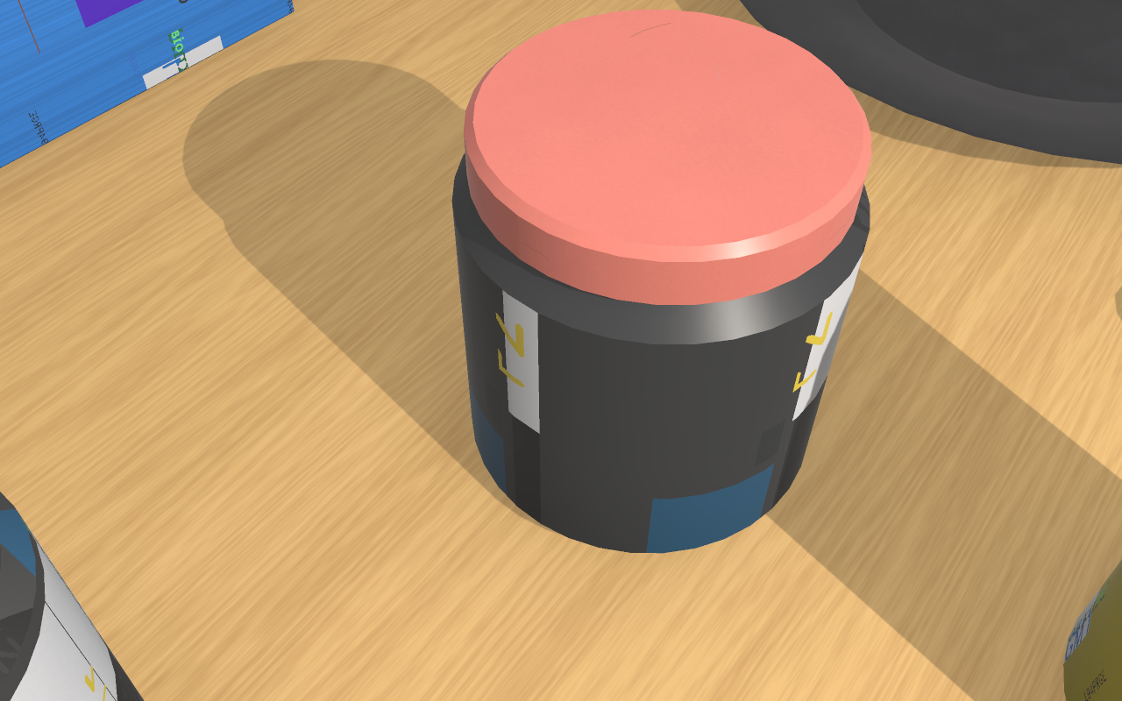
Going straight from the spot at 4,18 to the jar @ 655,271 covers 255 millimetres.
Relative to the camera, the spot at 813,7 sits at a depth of 412 millimetres.
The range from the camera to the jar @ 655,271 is 195 millimetres.
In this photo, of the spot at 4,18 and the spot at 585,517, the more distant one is the spot at 4,18.
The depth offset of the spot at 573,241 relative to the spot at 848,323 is -123 millimetres.
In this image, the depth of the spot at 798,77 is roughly 227 millimetres.
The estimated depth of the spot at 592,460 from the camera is 236 millimetres.
